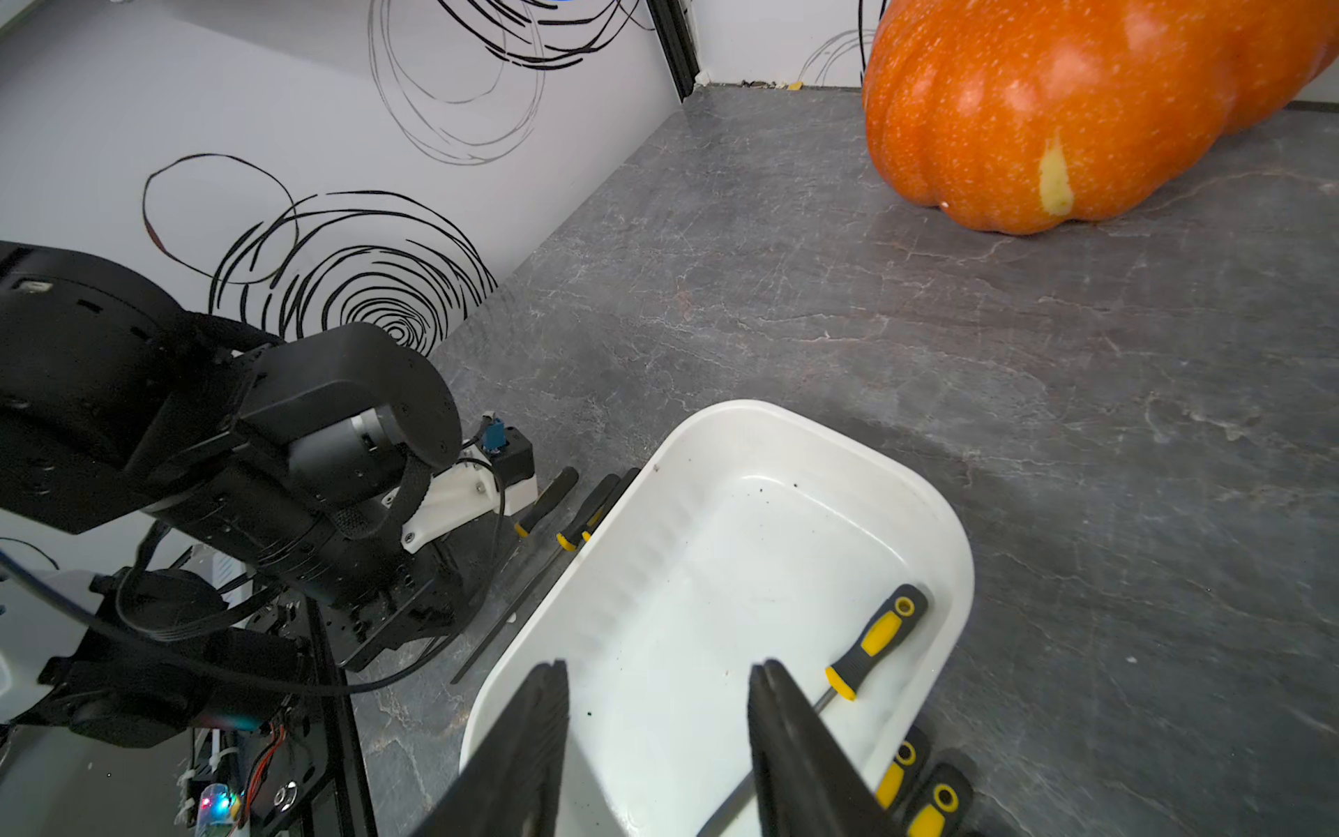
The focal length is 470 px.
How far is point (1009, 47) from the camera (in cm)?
24.4
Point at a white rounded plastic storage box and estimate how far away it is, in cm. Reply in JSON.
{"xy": [769, 527], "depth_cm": 29.1}
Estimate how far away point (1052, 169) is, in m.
0.25
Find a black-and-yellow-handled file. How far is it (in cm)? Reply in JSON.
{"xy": [904, 608], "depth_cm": 23.4}
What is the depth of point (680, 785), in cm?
24.1
